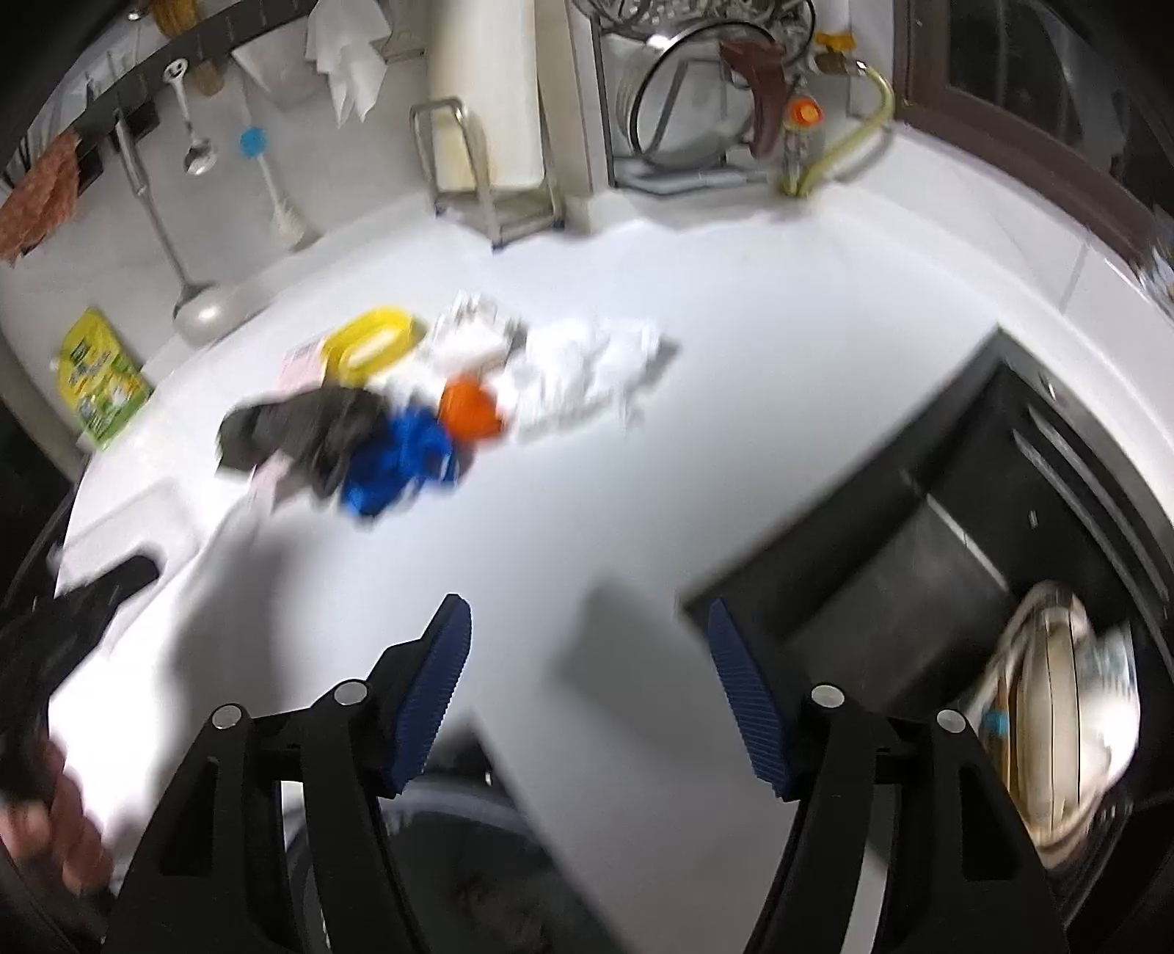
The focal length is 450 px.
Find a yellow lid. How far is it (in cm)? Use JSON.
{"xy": [344, 356], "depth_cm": 31.0}
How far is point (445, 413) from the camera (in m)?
0.228
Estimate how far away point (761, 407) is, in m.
0.239
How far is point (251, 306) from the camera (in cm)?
42.9
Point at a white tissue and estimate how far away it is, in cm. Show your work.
Location: (572, 365)
Opposite edges: (490, 390), (658, 351)
Size in pixels = sqrt((658 - 490)^2 + (390 - 351)^2) = 172 px
Real size: about 9.6 cm
Distance = focal length * real size / size in pixels = 450 * 9.6 / 172 = 25.1 cm
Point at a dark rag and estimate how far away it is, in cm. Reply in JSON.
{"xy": [320, 425], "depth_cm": 22.0}
